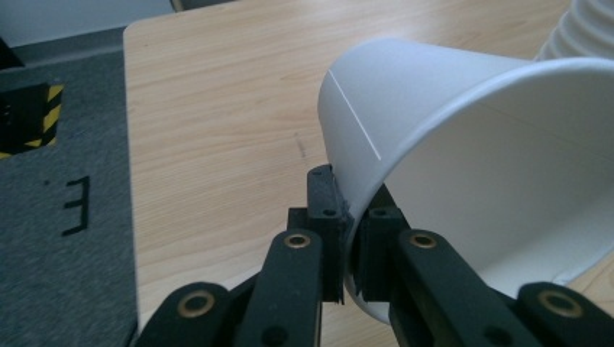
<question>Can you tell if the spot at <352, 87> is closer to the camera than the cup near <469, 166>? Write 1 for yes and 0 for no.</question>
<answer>1</answer>
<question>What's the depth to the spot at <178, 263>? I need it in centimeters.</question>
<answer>Close to 23.1 cm.</answer>
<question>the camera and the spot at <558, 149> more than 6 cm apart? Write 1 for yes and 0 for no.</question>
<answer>1</answer>
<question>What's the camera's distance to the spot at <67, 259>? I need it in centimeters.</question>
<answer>It's roughly 86.7 cm from the lens.</answer>
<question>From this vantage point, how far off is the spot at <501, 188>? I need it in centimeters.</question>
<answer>Depth: 15.0 cm.</answer>
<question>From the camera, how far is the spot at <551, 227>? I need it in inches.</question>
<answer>Looks like 5.0 in.</answer>
